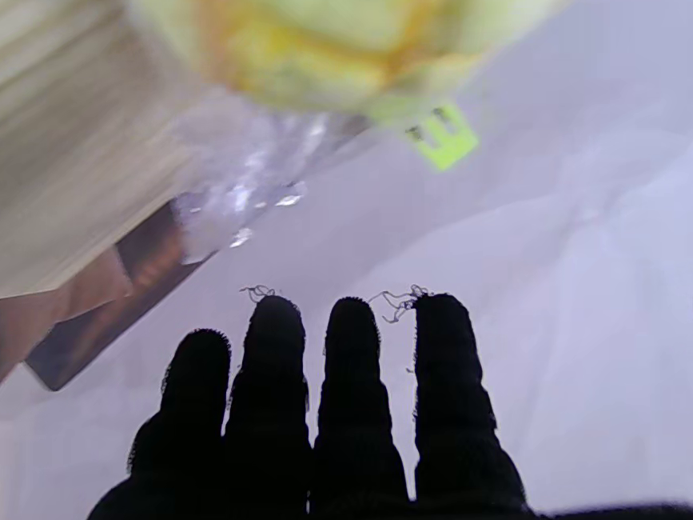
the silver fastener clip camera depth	no silver fastener clip in this image
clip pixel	column 443, row 138
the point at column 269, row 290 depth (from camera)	375 millimetres
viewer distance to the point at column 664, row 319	373 millimetres
